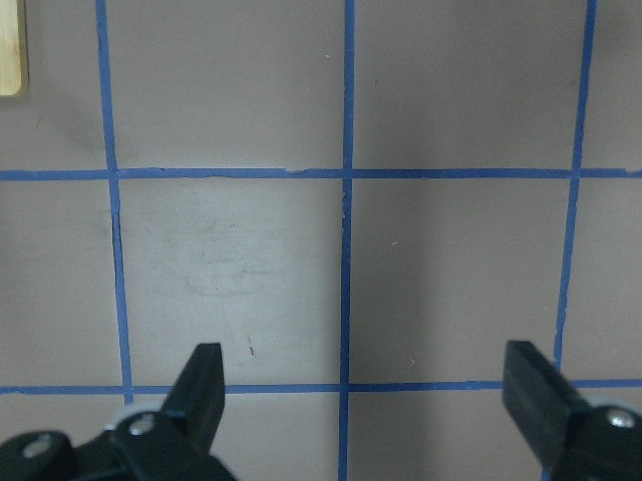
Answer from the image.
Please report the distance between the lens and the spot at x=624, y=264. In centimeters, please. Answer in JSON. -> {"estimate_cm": 50.1}
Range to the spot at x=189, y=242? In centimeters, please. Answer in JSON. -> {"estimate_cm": 48.3}
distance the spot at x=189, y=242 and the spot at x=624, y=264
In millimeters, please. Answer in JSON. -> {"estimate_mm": 465}
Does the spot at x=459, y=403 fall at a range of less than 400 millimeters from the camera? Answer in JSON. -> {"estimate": false}
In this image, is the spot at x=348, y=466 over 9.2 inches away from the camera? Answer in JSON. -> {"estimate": true}
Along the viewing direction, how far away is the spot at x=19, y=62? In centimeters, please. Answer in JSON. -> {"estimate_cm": 44.5}
